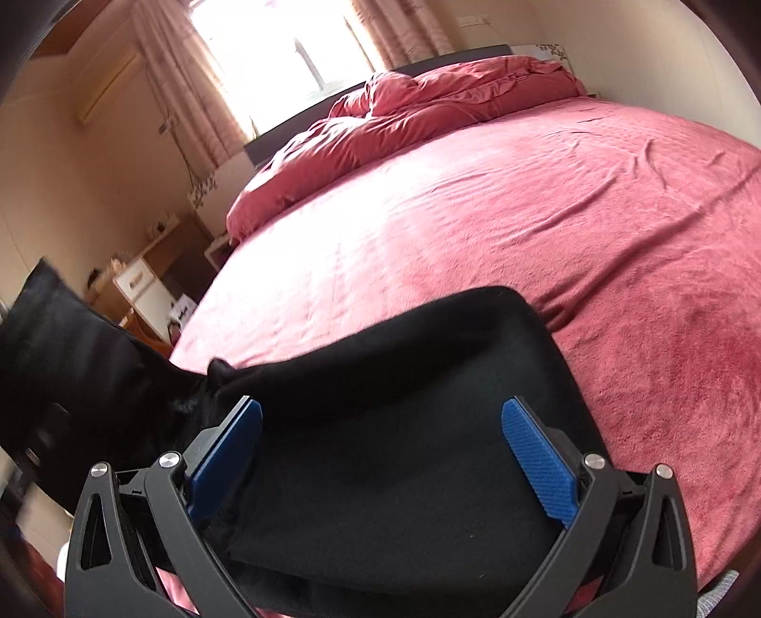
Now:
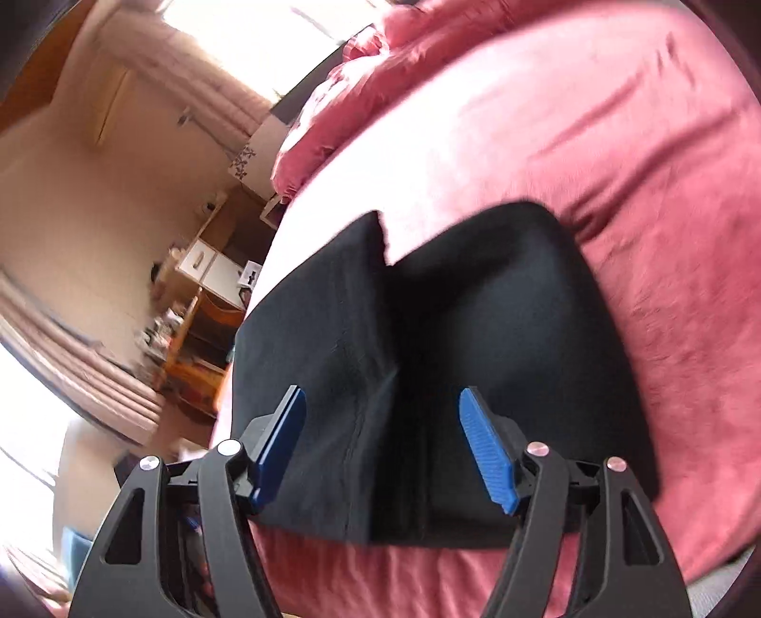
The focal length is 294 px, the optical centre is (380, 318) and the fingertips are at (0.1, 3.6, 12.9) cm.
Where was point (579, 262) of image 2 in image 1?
[553, 349]
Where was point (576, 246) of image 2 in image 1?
[549, 335]
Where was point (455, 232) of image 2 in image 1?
[432, 308]
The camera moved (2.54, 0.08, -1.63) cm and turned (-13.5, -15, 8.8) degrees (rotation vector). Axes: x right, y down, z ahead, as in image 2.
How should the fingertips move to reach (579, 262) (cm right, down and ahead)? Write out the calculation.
Same point in image 1: (553, 349)
Lens distortion: too large to triangulate
Depth by eye ≈ 13.1 cm
Right of the camera ≈ 10.9 cm
Down from the camera ≈ -3.1 cm
Offset = (right, down, depth) − fingertips = (10.9, -3.1, 13.1) − (0.1, 3.6, 12.9) = (10.8, -6.7, 0.2) cm
If I closed now, would that point be between the fingertips? no
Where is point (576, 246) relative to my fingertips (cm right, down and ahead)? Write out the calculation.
Same point in image 1: (549, 335)
Lens distortion: too large to triangulate
Depth by eye ≈ 13.8 cm
Right of the camera ≈ 11.3 cm
Down from the camera ≈ -4.2 cm
Offset = (right, down, depth) − fingertips = (11.3, -4.2, 13.8) − (0.1, 3.6, 12.9) = (11.2, -7.8, 0.9) cm
If I closed now, would that point be between the fingertips? no
